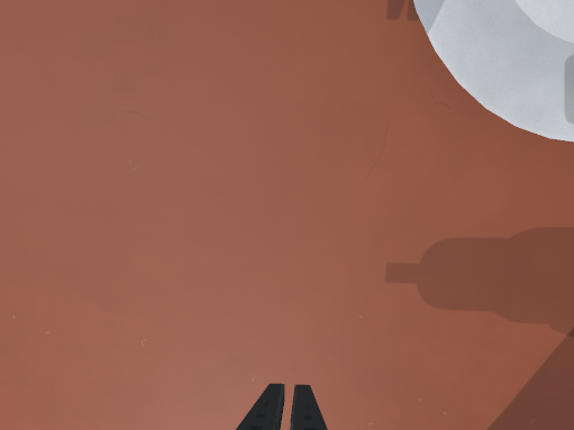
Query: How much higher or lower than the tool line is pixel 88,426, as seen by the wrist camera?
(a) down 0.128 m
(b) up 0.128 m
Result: a
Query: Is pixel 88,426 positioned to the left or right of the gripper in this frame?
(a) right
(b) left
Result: b
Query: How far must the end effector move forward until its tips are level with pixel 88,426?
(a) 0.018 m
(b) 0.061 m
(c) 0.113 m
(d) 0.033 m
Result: c
